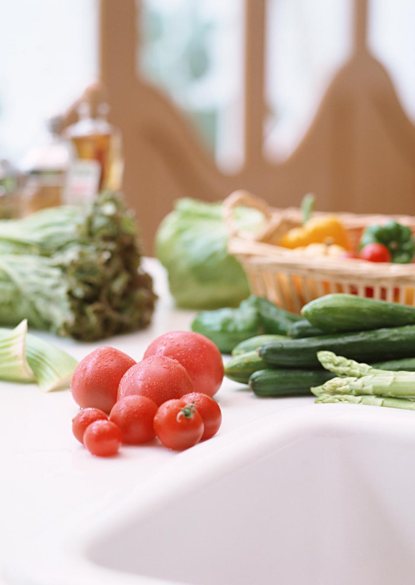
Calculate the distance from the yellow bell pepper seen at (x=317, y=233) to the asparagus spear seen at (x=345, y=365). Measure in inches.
19 in
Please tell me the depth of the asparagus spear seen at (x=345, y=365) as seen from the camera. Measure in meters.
1.12 m
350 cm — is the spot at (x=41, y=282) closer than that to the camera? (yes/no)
yes
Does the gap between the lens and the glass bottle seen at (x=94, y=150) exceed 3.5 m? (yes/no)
no
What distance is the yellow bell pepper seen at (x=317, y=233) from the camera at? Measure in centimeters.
158 cm
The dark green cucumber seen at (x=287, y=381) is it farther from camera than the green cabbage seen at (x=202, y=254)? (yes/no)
no
